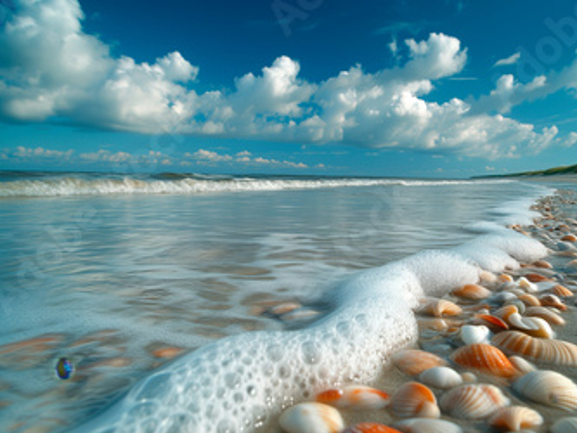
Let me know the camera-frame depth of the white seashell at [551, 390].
23.8 cm
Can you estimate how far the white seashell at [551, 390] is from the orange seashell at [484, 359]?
4.4 cm
